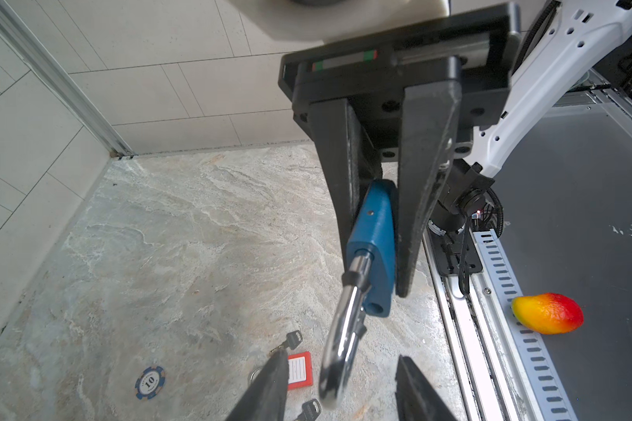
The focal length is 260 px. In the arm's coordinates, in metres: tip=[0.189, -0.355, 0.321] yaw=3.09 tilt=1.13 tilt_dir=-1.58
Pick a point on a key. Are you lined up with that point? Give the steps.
Key: pixel (311, 407)
Spot straight below the gripper: (338, 365)
Gap right in the picture ≈ -0.062 m
Gap up in the picture ≈ 0.007 m (measured in the arm's xy plane; from this camera angle, the point appears below the landing spot)
Picture right, in the arm's axes = (cos(yaw), sin(yaw)) = (cos(3.09), sin(3.09)) = (-0.999, 0.052)
Picture up, in the arm's axes = (-sin(yaw), cos(yaw)) = (-0.052, -0.999)
Move = gap right × picture right + gap up × picture up = -0.062 × (-0.999, 0.052) + 0.007 × (-0.052, -0.999) = (0.062, -0.010) m
Goal = tip + move = (0.189, -0.355) + (0.062, -0.010) = (0.251, -0.365) m
Distance to move = √(0.062² + (-0.010)²) = 0.063 m
Lined up (within 0.02 m)? 0.063 ≥ 0.02, so no
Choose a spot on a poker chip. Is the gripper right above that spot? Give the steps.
Poker chip: pixel (150, 381)
Spot straight below the gripper: (338, 365)
Gap right in the picture ≈ -0.299 m
Gap up in the picture ≈ 0.038 m (measured in the arm's xy plane; from this camera angle, the point appears below the landing spot)
Picture right, in the arm's axes = (cos(yaw), sin(yaw)) = (cos(3.09), sin(3.09)) = (-0.999, 0.052)
Picture up, in the arm's axes = (-sin(yaw), cos(yaw)) = (-0.052, -0.999)
Move = gap right × picture right + gap up × picture up = -0.299 × (-0.999, 0.052) + 0.038 × (-0.052, -0.999) = (0.297, -0.054) m
Goal = tip + move = (0.189, -0.355) + (0.297, -0.054) = (0.486, -0.409) m
Distance to move = √(0.297² + (-0.054)²) = 0.302 m
Lined up (within 0.02 m)? 0.302 ≥ 0.02, so no
